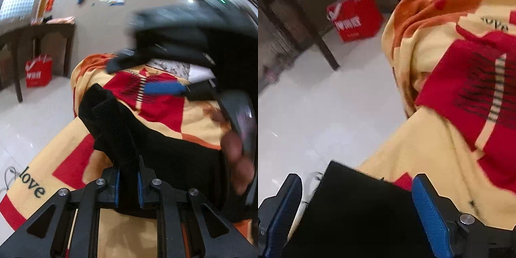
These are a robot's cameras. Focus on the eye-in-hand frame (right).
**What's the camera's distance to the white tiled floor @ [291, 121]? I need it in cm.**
125.5 cm

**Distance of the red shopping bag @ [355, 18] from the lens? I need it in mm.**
1324 mm

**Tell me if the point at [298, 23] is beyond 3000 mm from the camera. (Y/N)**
N

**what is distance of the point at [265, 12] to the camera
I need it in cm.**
134.2 cm

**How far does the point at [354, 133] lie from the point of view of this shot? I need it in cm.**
101.6 cm

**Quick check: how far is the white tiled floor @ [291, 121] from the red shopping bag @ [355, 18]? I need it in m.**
0.849 m

